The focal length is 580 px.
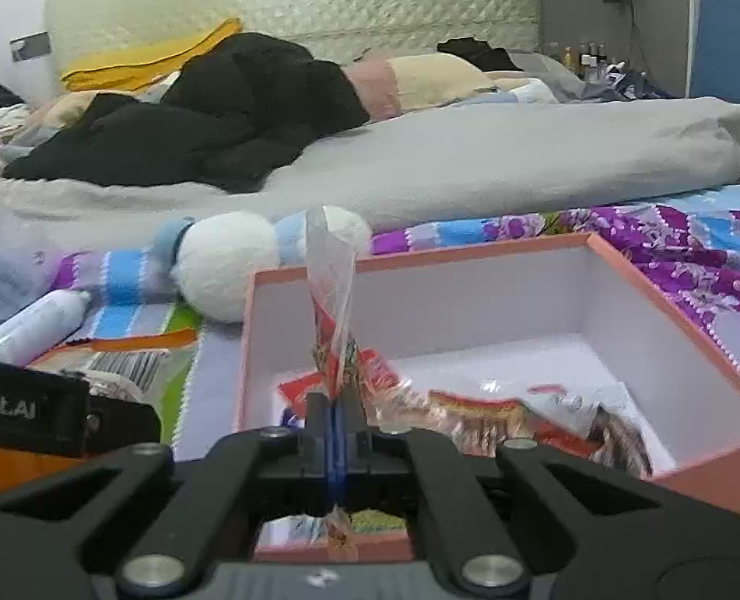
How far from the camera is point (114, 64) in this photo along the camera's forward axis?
1.670m

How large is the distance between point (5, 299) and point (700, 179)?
1.092 meters

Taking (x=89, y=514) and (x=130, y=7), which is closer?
(x=89, y=514)

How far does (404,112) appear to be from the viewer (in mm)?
1273

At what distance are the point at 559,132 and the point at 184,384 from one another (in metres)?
0.757

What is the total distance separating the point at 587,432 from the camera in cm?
41.6

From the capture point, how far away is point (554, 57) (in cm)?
203.0

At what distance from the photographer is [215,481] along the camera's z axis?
0.258ft

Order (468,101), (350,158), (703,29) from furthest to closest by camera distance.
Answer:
(703,29) > (468,101) > (350,158)

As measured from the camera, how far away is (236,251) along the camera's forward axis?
2.021 ft

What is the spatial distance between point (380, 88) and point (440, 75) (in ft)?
0.514

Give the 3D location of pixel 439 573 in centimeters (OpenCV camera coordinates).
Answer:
(0.8, 3.1, 6.0)

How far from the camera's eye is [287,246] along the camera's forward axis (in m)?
0.631

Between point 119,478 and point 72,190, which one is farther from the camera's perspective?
point 72,190

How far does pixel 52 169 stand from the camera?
2.810 ft

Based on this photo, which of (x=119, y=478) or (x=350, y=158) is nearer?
(x=119, y=478)

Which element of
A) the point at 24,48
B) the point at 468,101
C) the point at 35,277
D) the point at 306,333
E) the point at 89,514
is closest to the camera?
the point at 89,514

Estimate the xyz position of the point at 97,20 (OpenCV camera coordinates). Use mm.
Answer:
(-950, -983, 1703)

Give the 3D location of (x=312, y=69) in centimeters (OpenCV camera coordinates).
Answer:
(-10.1, -42.0, 99.2)

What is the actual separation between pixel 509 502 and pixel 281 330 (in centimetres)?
47.4

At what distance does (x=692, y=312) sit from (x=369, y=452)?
617 millimetres

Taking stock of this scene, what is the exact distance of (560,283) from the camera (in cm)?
56.1

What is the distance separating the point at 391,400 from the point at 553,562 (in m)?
0.415
